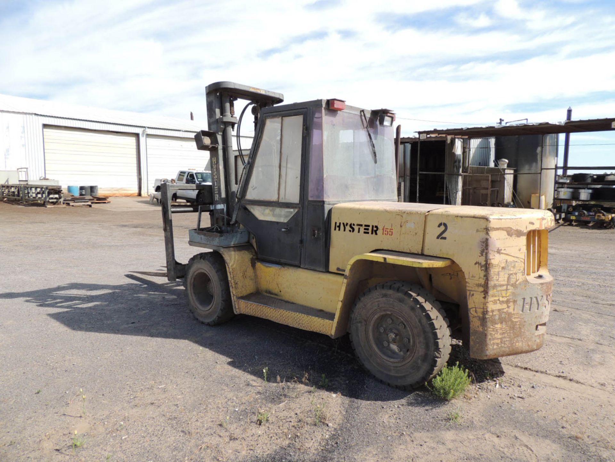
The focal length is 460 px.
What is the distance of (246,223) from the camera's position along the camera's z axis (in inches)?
211

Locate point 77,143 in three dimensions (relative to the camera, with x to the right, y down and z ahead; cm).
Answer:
(-1365, -515, 2700)

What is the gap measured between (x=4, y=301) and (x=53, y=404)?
144 inches

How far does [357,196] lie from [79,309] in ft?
13.3

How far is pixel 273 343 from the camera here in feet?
16.2

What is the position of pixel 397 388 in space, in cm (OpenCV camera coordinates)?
(76, 132, 385)

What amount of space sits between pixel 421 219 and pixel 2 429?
3.53 metres

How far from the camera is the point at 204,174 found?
1011 inches

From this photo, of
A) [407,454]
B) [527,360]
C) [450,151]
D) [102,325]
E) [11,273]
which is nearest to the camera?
[407,454]

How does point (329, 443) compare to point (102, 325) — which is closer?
point (329, 443)

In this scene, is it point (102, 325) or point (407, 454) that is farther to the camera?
point (102, 325)

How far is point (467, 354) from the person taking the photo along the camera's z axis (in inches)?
181

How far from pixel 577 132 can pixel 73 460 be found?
21144 millimetres

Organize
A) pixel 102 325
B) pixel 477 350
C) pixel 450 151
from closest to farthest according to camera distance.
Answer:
pixel 477 350
pixel 102 325
pixel 450 151

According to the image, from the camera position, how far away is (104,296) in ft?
22.1

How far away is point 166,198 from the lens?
5727 millimetres

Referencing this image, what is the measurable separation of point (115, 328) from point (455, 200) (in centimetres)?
1632

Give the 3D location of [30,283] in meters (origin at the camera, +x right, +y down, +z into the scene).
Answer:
(-4.54, 0.85, 7.47)

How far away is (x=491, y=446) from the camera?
3061 mm

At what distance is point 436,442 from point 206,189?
4.19 metres

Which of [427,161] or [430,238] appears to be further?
[427,161]

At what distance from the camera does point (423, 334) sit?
3.64 metres

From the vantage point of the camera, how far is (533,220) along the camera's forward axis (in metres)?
3.75
